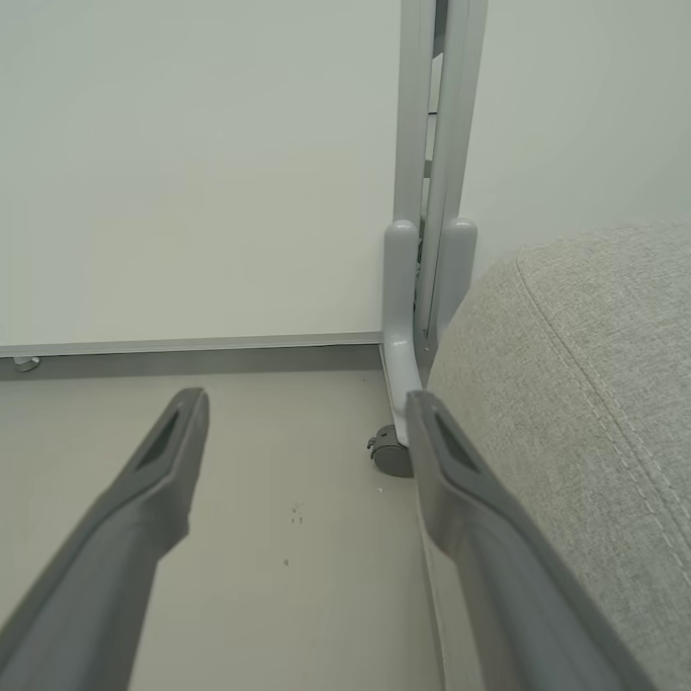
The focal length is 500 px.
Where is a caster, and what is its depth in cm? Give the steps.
Pixel: (390, 453)
Endpoints: (377, 432), (402, 476)
Span in the image = √((402 − 377)² + (476 − 432)²) = 51 px
Actual span ≈ 5.8 cm
Distance from the camera = focal length × actual span / span in the image = 500 × 5.8 / 51 = 56.9 cm
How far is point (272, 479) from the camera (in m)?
0.588
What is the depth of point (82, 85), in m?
0.518
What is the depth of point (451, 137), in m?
0.530
